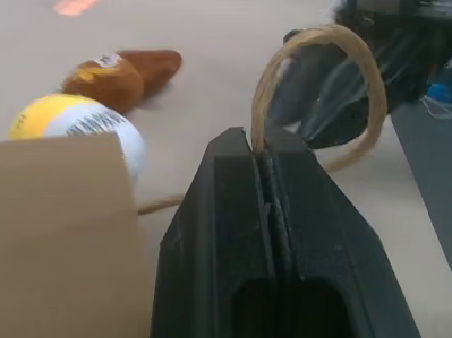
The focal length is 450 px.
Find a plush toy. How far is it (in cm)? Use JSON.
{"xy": [118, 79], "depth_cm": 33.2}
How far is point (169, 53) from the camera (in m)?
0.384
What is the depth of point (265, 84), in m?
0.096
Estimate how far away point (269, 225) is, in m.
0.065
